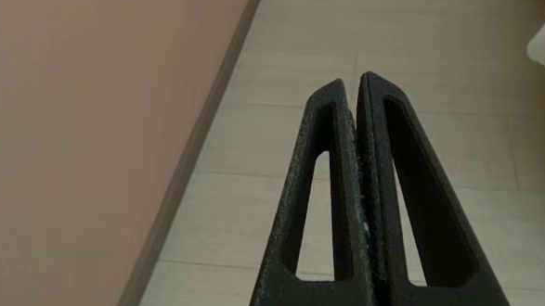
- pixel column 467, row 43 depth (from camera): 1.32 m.
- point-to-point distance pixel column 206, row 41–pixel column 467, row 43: 0.59 m.
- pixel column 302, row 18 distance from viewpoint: 1.47 m.
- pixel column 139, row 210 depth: 0.89 m.
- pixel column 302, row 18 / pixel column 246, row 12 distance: 0.14 m.
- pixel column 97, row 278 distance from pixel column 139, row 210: 0.14 m.
